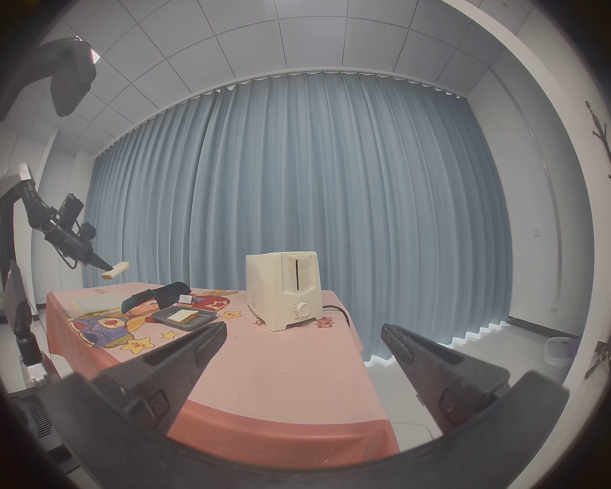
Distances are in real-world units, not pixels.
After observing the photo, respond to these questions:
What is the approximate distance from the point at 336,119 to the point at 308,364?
166.6 cm

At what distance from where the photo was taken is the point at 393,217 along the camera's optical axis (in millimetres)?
1154

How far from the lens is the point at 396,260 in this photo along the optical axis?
114.0 centimetres

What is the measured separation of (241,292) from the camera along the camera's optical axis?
2.174 feet

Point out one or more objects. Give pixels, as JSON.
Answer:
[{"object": "slice", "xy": [115, 270]}]

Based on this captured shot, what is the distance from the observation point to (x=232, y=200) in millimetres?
1256

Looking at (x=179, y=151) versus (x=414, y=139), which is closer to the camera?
(x=414, y=139)

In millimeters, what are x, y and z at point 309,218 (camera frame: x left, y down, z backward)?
(-26, -189, -1187)

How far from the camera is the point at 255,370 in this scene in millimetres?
187

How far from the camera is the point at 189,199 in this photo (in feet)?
4.12

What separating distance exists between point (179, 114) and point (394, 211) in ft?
8.50

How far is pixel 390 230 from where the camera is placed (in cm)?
114.6

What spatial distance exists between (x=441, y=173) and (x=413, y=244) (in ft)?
2.36

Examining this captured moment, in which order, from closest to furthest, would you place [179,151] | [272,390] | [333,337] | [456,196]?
[272,390] → [333,337] → [456,196] → [179,151]

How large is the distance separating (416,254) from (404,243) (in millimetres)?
128

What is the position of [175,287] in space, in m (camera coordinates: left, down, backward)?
(0.433, 0.143, -0.456)

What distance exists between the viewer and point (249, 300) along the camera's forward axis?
1.433 ft

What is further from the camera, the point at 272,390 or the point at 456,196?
the point at 456,196
